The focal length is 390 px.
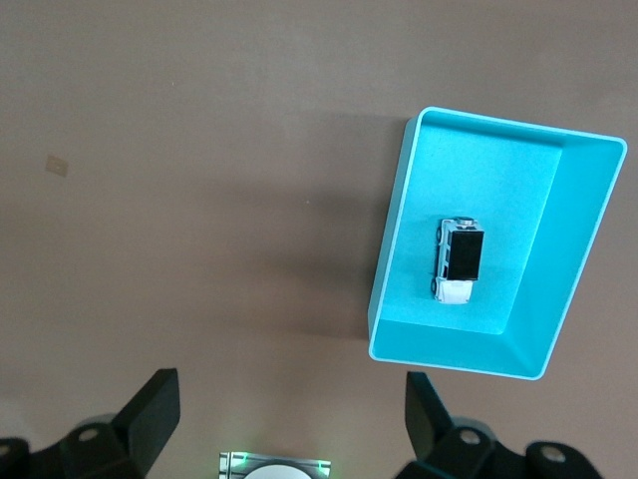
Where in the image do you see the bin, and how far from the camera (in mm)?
(394,239), 458 mm

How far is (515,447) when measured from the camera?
0.669 m

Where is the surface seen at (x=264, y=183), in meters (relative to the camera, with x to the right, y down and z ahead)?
(-0.080, -0.081, 0.542)

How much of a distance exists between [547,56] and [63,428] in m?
0.945

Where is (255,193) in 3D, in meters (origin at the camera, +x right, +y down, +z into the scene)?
(-0.093, -0.068, 0.545)

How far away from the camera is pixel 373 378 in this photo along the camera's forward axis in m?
0.630

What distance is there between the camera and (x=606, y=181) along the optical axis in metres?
0.441

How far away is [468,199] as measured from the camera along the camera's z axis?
548 millimetres

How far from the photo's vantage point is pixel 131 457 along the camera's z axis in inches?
4.42

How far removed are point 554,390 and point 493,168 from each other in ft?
1.294

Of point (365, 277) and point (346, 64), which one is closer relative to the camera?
point (346, 64)

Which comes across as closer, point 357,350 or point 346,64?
point 346,64

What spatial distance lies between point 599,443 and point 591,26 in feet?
2.187

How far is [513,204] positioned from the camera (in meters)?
0.549

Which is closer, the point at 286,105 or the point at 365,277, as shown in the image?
the point at 286,105

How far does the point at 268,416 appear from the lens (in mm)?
652

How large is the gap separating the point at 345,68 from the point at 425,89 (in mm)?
109

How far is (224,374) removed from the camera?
2.061 feet
